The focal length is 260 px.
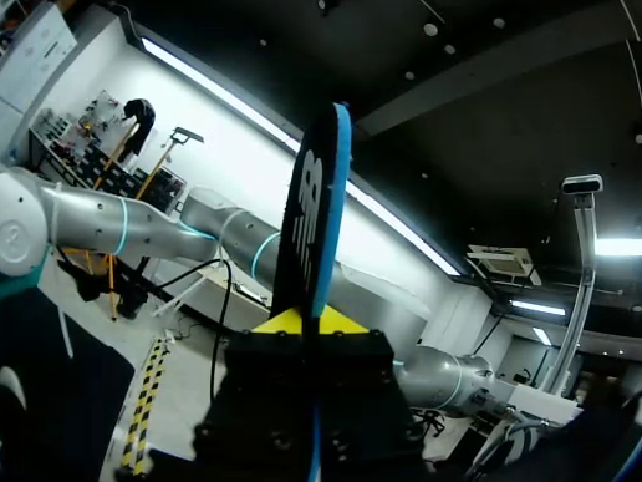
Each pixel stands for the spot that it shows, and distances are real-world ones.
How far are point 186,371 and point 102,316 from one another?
865 mm

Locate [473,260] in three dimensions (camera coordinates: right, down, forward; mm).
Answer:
(2512, 386, 3809)

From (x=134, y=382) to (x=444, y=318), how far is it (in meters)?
5.133

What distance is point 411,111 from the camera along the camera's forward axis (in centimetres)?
219.2

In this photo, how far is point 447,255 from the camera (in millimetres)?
3987

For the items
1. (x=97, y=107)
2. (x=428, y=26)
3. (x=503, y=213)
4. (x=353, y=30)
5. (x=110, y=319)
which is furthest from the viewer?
(x=503, y=213)

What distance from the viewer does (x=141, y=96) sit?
2.435 m

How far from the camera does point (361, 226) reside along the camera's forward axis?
3.721 m

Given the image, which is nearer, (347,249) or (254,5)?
(254,5)

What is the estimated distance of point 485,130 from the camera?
219.8cm

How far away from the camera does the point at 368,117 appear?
2.604 metres

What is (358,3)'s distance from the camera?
151.5 centimetres

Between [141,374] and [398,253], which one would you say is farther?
[398,253]

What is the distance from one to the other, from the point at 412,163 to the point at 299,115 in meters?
1.733

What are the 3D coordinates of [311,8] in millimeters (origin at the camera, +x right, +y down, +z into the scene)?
(-56, -2163, 1738)

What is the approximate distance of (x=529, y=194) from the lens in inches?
102.40

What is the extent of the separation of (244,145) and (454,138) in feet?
8.373
